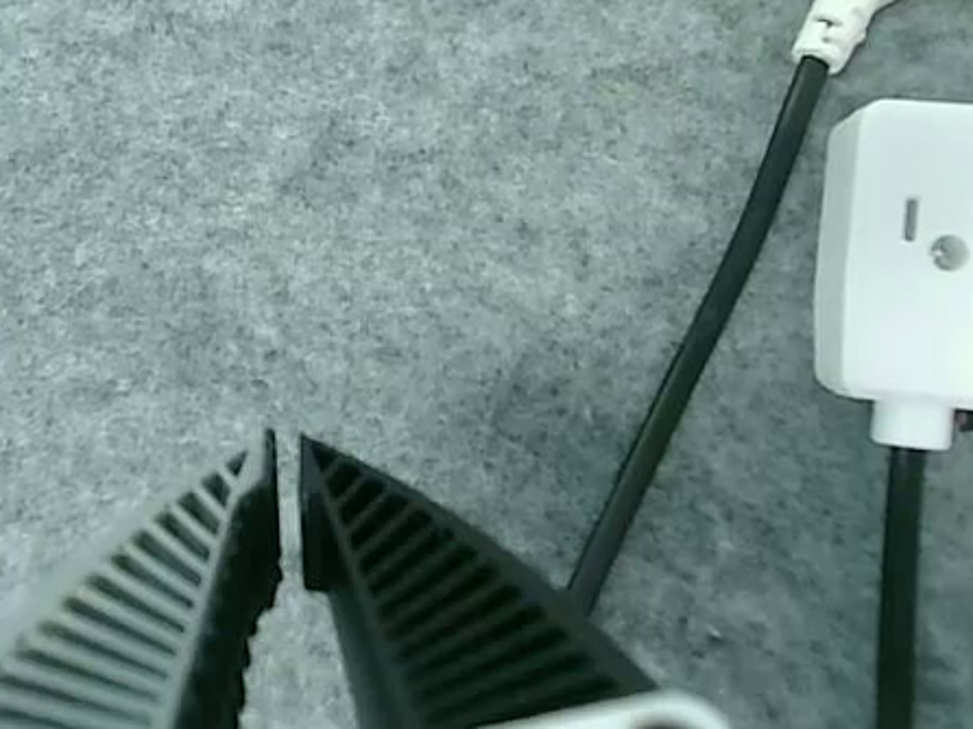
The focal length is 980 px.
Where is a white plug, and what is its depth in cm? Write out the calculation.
Pixel: (937, 195)
Endpoints: (913, 446), (944, 102)
Size in the image = √((944 - 913)² + (446 - 102)²) = 345 px
Real size ≈ 5.6 cm
Depth = focal length · real size / size in the image = 980 · 5.6 / 345 = 15.9 cm
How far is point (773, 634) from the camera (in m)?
0.169
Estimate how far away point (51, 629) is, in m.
0.089
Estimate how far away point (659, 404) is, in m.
0.176
